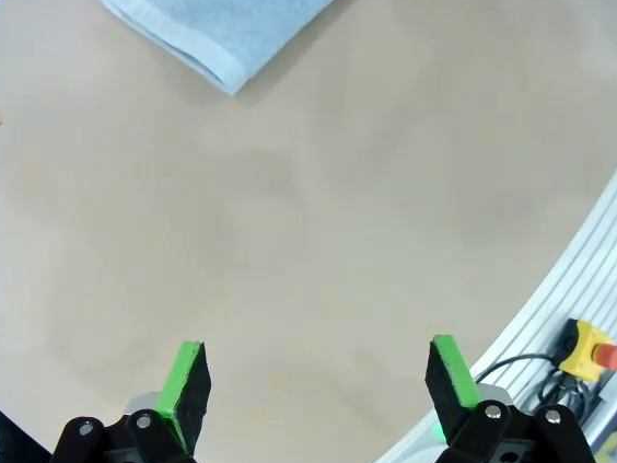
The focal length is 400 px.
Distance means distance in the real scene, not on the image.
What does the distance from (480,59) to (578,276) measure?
0.39 metres

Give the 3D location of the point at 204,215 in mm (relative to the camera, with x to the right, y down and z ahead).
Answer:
(-81, -13, 302)

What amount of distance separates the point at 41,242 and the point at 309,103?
25.4 centimetres

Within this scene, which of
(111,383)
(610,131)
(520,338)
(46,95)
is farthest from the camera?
(520,338)

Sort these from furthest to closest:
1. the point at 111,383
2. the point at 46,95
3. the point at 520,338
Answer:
the point at 520,338, the point at 111,383, the point at 46,95

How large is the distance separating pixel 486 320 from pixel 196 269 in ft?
0.87

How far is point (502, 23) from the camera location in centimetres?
30.4

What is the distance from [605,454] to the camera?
507 mm

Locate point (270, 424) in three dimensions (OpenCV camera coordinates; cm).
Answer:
(-3.5, 17.6, 33.3)

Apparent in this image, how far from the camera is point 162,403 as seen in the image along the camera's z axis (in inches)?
4.01

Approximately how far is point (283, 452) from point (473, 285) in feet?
0.78

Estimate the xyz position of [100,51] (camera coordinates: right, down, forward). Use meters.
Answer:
(-0.171, -0.147, 0.272)

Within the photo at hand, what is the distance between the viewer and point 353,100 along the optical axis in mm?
301

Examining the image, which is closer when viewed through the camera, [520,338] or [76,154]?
[76,154]

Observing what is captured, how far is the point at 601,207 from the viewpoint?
0.49 meters

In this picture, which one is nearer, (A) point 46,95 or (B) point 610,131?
(A) point 46,95

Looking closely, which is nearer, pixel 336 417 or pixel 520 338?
pixel 336 417

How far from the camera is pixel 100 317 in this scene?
30.3 centimetres

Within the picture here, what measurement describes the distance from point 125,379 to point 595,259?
64.6 centimetres

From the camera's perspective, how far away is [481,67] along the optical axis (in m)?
0.31

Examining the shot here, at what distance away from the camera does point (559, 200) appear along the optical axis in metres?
0.34

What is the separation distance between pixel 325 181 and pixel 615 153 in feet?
1.07

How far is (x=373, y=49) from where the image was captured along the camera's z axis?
29.7 centimetres
